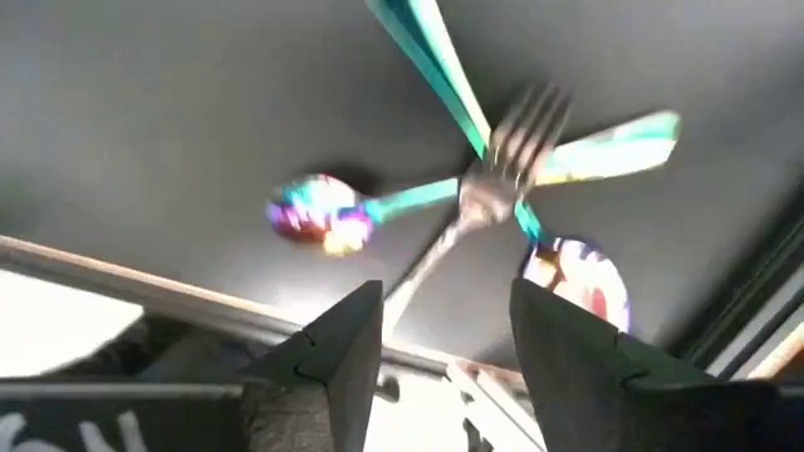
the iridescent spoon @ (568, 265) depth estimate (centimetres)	19
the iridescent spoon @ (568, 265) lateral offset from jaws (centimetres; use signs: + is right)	+6
